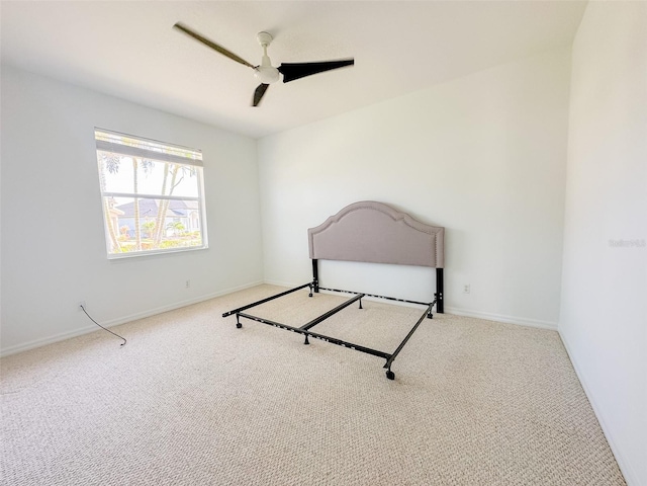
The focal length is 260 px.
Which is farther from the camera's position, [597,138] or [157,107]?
[157,107]

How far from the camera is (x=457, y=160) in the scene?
293 centimetres

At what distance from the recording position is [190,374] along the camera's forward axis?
2045mm

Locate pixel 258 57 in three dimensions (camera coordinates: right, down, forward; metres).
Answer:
(-0.59, -1.69, 2.35)

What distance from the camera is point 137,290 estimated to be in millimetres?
3289

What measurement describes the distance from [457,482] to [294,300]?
9.41 feet

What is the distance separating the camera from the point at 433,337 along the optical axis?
250 centimetres

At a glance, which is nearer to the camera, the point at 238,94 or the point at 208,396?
the point at 208,396

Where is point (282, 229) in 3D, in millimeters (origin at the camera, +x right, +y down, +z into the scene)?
(-722, -241, 4555)

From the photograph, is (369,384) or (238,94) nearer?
(369,384)

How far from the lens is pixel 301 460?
4.17ft

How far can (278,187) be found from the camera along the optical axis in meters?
4.50

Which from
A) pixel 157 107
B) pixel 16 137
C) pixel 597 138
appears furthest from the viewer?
pixel 157 107

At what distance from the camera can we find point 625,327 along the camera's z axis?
1.22 m

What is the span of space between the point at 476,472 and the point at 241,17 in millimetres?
3074

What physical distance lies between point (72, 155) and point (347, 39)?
119 inches

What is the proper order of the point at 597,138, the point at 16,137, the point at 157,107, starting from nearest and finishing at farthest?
the point at 597,138 → the point at 16,137 → the point at 157,107

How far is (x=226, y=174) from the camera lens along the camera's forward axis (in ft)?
14.0

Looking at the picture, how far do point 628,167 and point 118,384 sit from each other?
11.2ft

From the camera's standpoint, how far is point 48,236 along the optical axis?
2.63 metres

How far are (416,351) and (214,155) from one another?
12.8ft

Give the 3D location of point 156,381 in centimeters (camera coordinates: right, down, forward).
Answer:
(-128, 105, 197)

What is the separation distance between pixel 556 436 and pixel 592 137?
6.08ft
